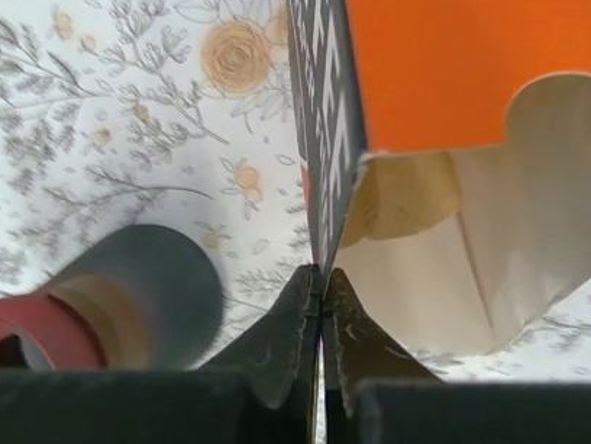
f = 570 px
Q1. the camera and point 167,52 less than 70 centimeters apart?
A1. yep

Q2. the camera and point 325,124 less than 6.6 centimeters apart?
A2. nope

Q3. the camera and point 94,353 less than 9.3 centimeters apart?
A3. nope

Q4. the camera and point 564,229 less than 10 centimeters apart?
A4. nope

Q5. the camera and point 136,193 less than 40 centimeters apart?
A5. yep

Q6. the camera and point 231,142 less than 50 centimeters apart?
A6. yep

